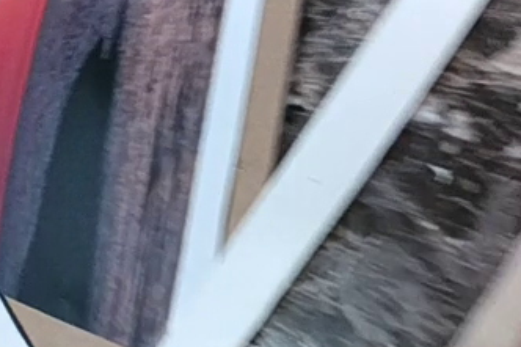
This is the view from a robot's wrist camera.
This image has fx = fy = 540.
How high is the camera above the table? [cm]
16.4 cm
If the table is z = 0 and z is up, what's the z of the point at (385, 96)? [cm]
0.0 cm
